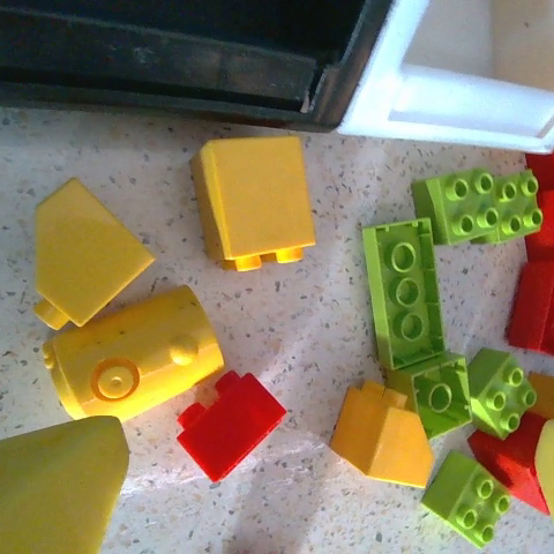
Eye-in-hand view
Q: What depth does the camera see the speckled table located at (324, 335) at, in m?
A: 0.196 m
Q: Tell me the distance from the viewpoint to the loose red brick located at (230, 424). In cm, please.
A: 14.6 cm
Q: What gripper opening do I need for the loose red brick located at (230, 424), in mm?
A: 20 mm
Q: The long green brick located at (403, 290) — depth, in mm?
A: 206 mm
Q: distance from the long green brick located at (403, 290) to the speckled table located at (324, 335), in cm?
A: 4.2 cm
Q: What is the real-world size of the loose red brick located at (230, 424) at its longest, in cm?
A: 3.1 cm
